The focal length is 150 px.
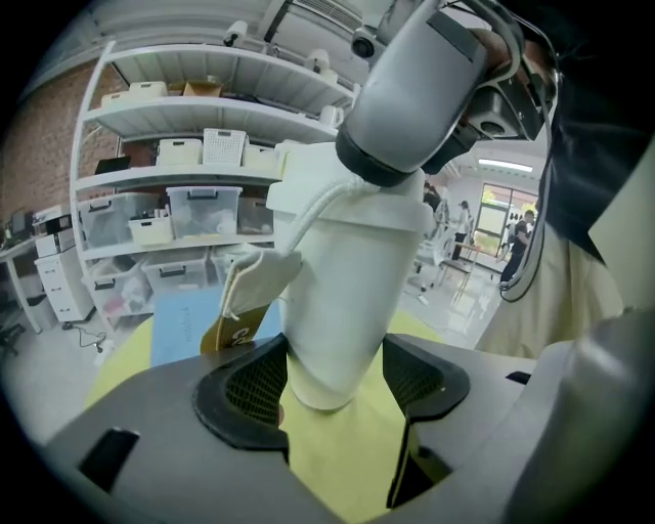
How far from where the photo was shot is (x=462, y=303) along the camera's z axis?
1686 mm

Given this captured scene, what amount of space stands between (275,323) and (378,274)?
205 mm

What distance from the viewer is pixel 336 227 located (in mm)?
62

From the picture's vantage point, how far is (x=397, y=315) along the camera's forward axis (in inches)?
11.63

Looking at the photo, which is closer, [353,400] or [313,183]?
[313,183]

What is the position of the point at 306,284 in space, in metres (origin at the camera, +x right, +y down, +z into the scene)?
(-0.014, 0.012, 0.077)

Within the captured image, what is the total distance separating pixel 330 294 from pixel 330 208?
4.0 centimetres

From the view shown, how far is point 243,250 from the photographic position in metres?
0.99

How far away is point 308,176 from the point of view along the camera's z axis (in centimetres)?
6.5

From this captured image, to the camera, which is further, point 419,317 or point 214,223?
point 419,317

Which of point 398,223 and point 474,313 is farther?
point 474,313

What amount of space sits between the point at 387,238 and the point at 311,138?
156.1 centimetres

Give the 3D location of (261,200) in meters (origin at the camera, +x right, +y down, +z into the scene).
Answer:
(-0.466, -0.391, 0.907)

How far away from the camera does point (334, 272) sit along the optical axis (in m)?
0.07

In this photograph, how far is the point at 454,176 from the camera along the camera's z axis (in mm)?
3319

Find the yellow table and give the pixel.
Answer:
(337,462)

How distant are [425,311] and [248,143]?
7.030 ft

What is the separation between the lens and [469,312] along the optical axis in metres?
1.51
